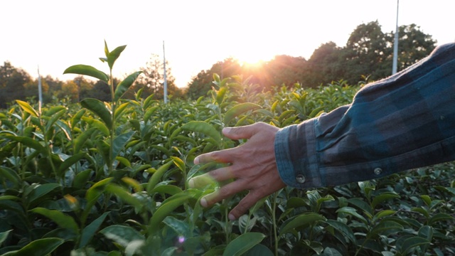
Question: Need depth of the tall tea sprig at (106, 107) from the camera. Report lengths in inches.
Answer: 41.0 inches

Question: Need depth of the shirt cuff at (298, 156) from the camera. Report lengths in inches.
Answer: 43.6 inches

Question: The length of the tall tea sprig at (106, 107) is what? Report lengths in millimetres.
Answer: 238 millimetres

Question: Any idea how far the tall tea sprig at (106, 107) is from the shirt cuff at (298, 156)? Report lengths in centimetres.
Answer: 37.2 centimetres

